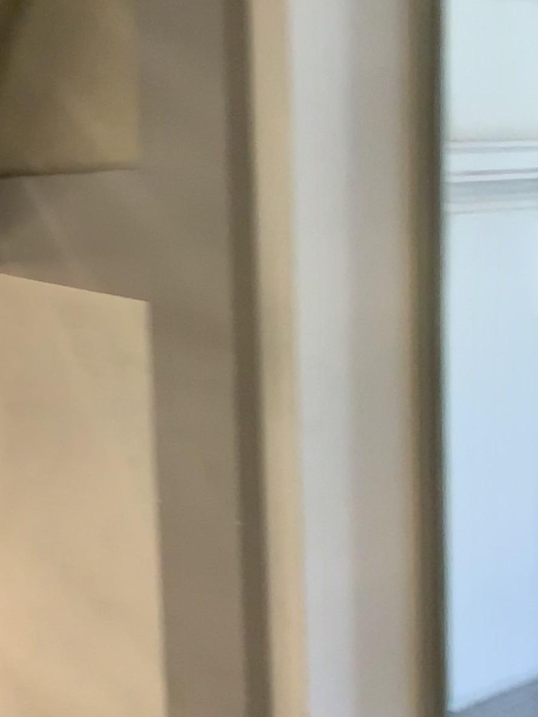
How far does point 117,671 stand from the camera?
3.24 meters

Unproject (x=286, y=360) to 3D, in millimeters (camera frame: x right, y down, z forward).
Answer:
(40, 4, 2273)

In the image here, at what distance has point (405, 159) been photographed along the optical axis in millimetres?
2258

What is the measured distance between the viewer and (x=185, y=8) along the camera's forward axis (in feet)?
7.63

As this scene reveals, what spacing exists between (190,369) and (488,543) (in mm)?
979

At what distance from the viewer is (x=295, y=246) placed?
2220 mm

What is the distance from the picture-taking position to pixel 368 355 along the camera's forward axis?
7.46 feet

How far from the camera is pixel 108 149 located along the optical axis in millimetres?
2571

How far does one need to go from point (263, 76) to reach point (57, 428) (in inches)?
64.5

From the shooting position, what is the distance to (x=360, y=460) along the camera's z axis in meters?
2.31

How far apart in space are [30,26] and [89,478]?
1492 millimetres

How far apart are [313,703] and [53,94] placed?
6.22 feet

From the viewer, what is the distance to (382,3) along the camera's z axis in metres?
2.13

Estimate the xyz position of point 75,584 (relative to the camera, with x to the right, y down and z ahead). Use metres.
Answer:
(-0.69, 0.80, 3.45)

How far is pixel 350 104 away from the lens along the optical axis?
2.16 meters

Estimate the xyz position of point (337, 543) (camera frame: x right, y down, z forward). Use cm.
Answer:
(16, 44, 233)

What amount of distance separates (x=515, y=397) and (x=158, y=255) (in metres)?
1.07

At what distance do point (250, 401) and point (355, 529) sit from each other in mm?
391
